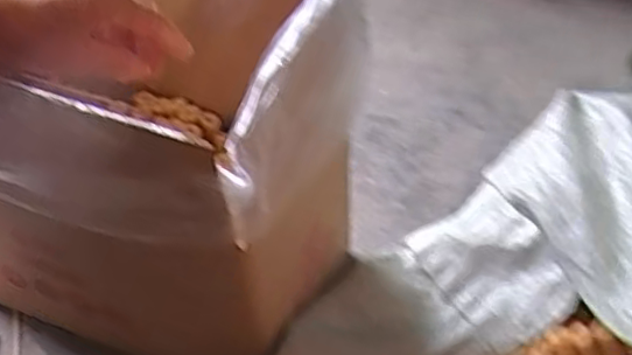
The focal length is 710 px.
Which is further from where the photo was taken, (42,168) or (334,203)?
(334,203)

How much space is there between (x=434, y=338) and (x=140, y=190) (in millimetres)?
346

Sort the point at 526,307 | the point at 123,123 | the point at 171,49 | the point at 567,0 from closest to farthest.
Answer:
the point at 123,123 < the point at 171,49 < the point at 526,307 < the point at 567,0

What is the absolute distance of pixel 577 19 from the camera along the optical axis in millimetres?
1030

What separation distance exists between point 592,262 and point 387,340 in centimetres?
19.7

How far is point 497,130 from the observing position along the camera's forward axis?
86.3 cm

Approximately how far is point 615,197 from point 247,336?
0.296 metres

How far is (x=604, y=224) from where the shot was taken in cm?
53.3

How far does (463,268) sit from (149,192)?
1.203ft

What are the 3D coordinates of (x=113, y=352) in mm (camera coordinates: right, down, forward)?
(-187, 161, 651)

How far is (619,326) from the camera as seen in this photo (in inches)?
18.46

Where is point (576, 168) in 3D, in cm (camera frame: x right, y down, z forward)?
(20.1, -0.7, 56.1)

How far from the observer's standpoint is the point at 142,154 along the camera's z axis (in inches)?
15.65

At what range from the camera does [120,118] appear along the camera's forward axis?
38.3 centimetres

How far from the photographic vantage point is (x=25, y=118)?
0.416 m

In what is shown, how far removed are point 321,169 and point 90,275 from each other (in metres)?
0.219

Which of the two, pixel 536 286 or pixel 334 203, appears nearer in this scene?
pixel 334 203

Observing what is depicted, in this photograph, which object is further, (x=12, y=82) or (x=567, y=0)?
(x=567, y=0)

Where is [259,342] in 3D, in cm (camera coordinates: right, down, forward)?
(-4.5, 13.0, 56.5)

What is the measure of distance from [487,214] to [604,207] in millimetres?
162

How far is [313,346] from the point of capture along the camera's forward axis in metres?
0.550

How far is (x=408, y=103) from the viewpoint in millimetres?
922

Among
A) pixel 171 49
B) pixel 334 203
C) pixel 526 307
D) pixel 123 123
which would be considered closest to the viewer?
pixel 123 123
